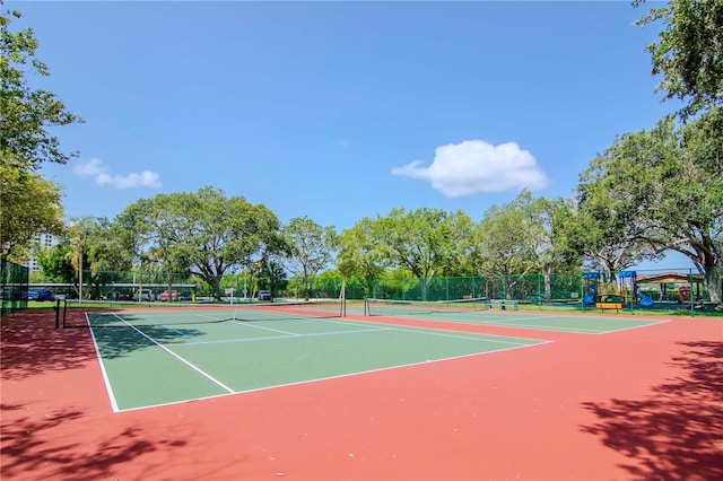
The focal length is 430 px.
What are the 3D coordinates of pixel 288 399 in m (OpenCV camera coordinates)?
(-1.08, 2.35, 6.29)

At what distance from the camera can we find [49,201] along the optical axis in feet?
68.0

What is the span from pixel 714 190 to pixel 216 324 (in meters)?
28.2

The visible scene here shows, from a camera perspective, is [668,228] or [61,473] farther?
[668,228]

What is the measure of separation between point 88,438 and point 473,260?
4592cm

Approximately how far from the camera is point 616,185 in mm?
28406

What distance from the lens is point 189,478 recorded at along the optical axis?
12.4 feet

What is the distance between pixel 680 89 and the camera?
10859mm

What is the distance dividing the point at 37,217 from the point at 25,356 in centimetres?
1223

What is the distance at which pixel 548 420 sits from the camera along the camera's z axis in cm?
533

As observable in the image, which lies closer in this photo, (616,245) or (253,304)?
(616,245)

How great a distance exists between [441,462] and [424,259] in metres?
42.5

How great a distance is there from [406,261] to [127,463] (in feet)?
143

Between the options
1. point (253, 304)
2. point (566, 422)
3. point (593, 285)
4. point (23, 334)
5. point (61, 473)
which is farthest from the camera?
point (253, 304)

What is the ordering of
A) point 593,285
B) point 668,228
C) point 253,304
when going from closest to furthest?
point 668,228 → point 593,285 → point 253,304

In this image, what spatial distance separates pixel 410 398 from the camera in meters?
6.36

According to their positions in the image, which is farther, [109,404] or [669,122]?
[669,122]

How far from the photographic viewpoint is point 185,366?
28.9 ft

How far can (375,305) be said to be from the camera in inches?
1551

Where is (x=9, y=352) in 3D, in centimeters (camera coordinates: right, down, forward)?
(-876, 280, 1058)

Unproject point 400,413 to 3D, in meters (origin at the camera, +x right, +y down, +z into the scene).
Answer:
(0.51, 2.28, 5.60)

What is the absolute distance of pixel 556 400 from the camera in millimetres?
6230

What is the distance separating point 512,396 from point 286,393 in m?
3.45
